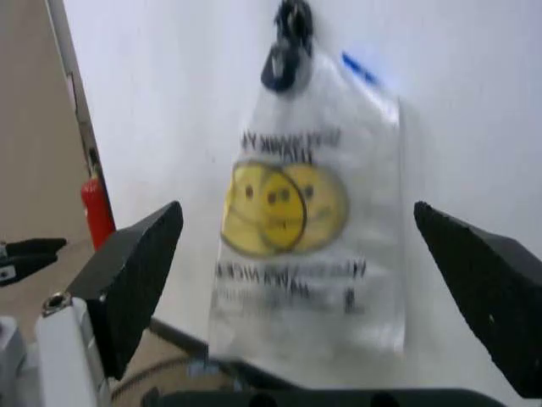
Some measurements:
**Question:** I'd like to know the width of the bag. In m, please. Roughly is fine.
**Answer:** roughly 0.26 meters

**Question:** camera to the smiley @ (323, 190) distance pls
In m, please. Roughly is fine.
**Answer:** roughly 0.43 meters

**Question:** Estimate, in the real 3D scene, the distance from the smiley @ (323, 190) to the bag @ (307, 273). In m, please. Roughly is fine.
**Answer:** roughly 0.10 meters

